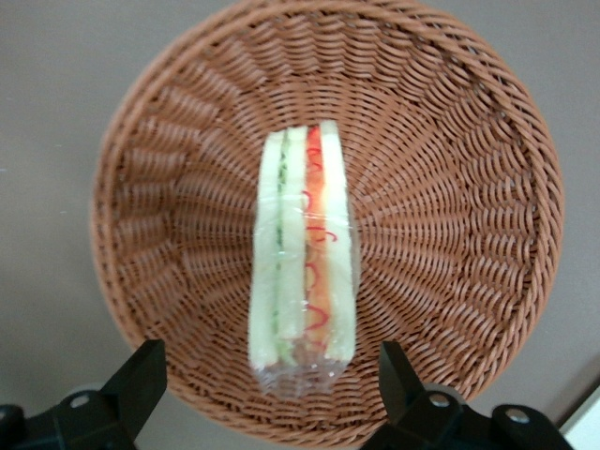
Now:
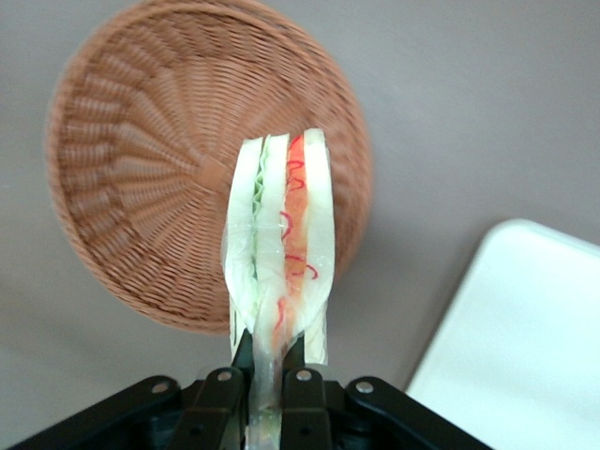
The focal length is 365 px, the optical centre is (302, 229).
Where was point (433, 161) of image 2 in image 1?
[581, 274]
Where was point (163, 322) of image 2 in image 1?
[210, 417]
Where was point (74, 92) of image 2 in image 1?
[173, 78]
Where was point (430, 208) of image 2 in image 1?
[561, 325]
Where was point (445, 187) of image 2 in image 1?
[585, 306]
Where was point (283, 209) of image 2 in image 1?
moved
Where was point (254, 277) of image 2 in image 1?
moved
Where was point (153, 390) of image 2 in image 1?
on the gripper
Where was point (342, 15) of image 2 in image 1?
[533, 77]
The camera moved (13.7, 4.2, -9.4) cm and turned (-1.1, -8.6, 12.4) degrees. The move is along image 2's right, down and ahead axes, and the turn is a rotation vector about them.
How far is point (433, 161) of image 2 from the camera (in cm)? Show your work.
Same point in image 1: (581, 274)
Lens distortion: small
Without the rotation = (581, 274) rotated by (1.1, 8.6, -12.4) degrees = (682, 197)
Parallax in x = 682 − 433 = 249 px
Pixels from centre = 682 − 302 = 380 px
Depth = (focal length × move right − pixels from centre × move ahead) ÷ parallax = (365 × 13.7 − 380 × (-9.4)) ÷ 249 = (5000.5 − (-3572)) ÷ 249 = 8572.5 ÷ 249 = 34.4 cm
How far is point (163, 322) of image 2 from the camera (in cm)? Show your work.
Same point in image 1: (210, 417)
Lens distortion: small
Without the rotation = (210, 417) rotated by (1.1, 8.6, -12.4) degrees = (307, 414)
Parallax in x = 307 − 163 = 144 px
Pixels from centre = 307 − 302 = 5 px
Depth = (focal length × move right − pixels from centre × move ahead) ÷ parallax = (365 × 13.7 − 5 × (-9.4)) ÷ 144 = (5000.5 − (-47)) ÷ 144 = 5047.5 ÷ 144 = 35.1 cm
